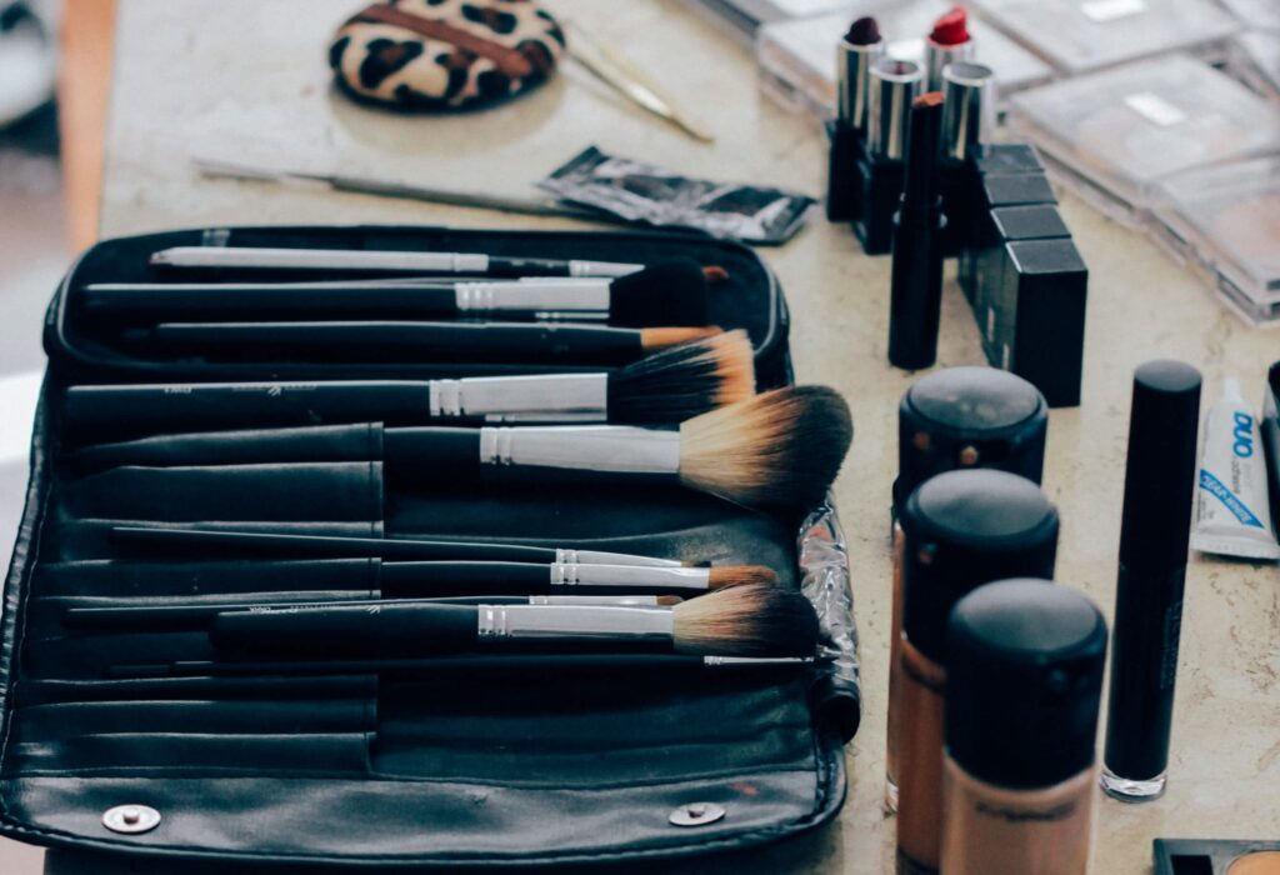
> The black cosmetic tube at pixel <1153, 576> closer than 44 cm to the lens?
No.
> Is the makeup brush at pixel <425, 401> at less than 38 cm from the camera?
No.
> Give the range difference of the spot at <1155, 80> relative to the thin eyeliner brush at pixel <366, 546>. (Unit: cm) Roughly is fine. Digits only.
26
